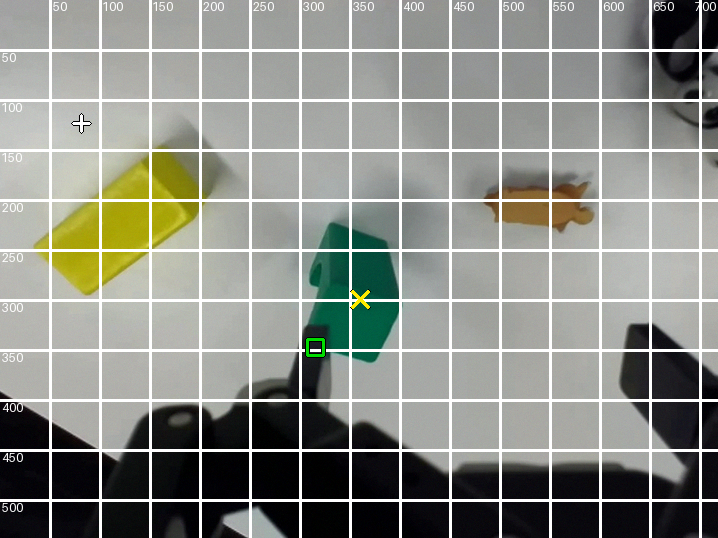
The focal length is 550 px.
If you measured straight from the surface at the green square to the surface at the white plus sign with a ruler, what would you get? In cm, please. 15.9
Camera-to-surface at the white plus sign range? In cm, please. 23.1
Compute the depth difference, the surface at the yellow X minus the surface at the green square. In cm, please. 6.4
